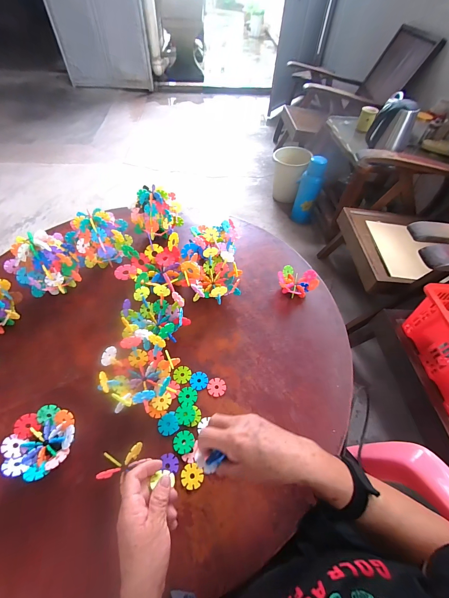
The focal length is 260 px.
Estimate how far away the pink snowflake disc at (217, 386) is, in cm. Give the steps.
Endpoints: (216, 377), (216, 397)
True size: about 3.6 cm
Size in pixels = 397 - 377 = 20 px
Distance = focal length * true size / size in pixels = 260 * 3.6 / 20 = 46.8 cm
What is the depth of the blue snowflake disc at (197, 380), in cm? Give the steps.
Endpoints: (199, 371), (199, 391)
True size: about 3.5 cm
Size in pixels = 391 - 371 = 20 px
Distance = focal length * true size / size in pixels = 260 * 3.5 / 20 = 45.5 cm
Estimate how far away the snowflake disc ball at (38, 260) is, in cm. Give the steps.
Endpoints: (3, 264), (78, 264)
True size: about 15.0 cm
Size in pixels = 78 - 3 = 75 px
Distance = focal length * true size / size in pixels = 260 * 15.0 / 75 = 52.0 cm
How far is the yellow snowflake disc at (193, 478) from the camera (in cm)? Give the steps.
Endpoints: (192, 462), (192, 491)
True size: about 4.1 cm
Size in pixels = 491 - 462 = 29 px
Distance = focal length * true size / size in pixels = 260 * 4.1 / 29 = 36.8 cm
